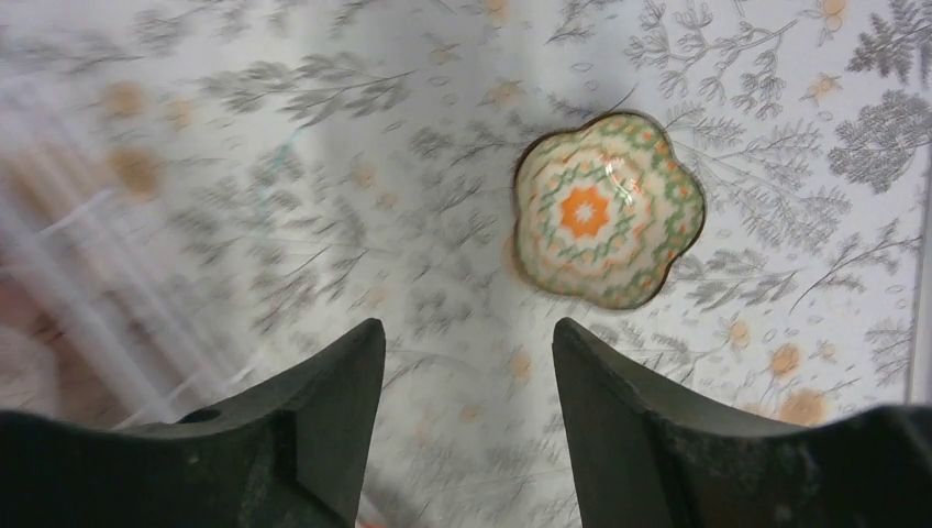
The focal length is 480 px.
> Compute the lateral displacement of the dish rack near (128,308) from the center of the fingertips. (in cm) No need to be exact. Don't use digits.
nineteen centimetres to the left
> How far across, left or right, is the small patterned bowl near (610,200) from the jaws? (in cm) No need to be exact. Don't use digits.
eight centimetres to the right
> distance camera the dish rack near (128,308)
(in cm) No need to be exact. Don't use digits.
twenty-six centimetres
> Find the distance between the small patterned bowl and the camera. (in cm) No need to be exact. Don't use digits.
twenty-six centimetres
